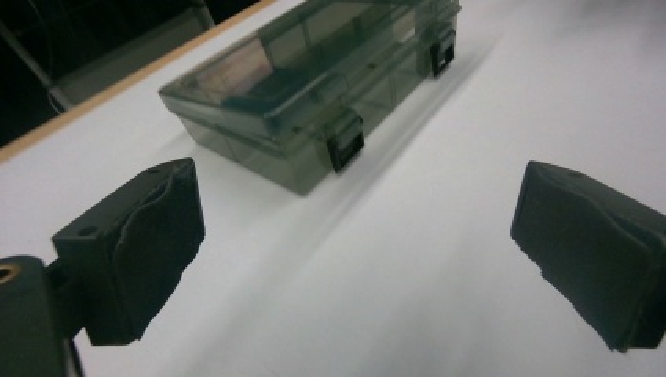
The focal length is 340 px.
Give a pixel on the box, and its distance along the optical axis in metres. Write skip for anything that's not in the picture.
(x=314, y=95), 0.178 metres
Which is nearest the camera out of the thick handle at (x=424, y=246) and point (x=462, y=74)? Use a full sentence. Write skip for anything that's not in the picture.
skip
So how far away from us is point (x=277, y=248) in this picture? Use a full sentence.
Point (x=277, y=248) has a depth from the camera of 0.179 metres.
